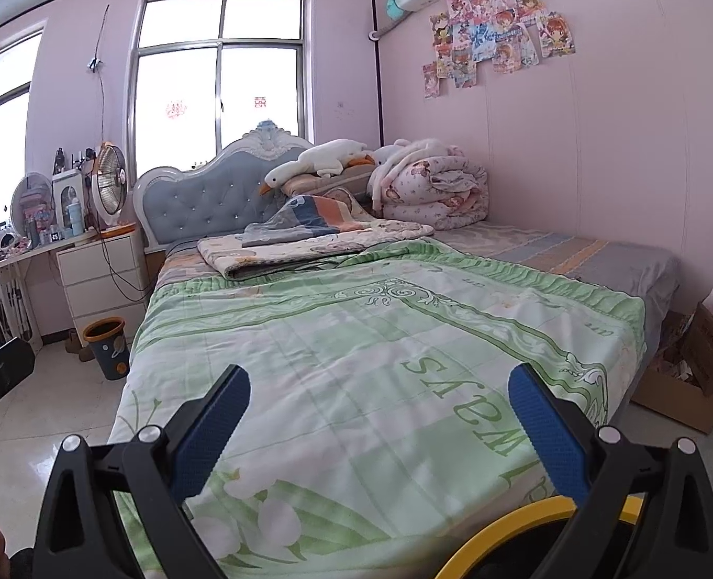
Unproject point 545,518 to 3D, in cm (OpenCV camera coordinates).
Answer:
(16.7, 21.4, 20.1)

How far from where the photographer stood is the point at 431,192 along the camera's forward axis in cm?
157.4

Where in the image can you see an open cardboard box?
(693, 380)

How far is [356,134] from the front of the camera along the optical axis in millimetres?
2536

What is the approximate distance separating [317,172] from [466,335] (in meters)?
1.71

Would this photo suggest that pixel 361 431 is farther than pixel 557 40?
No

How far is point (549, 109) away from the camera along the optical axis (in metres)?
1.27

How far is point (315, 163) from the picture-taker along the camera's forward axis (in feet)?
6.44

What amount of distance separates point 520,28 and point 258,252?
6.110 ft

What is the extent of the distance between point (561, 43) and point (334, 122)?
6.114ft

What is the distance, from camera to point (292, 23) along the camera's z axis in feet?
6.82

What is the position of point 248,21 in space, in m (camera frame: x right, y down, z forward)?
(-0.980, -2.233, 1.904)

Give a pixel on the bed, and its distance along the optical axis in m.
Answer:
(379,333), 0.576 m

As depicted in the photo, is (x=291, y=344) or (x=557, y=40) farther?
(x=557, y=40)

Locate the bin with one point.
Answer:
(108, 348)

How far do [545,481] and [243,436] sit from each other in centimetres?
36.3

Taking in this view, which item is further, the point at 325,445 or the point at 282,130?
the point at 282,130

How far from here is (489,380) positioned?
40.8 centimetres

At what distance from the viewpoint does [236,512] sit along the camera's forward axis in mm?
231

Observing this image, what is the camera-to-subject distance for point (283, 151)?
2.18 metres
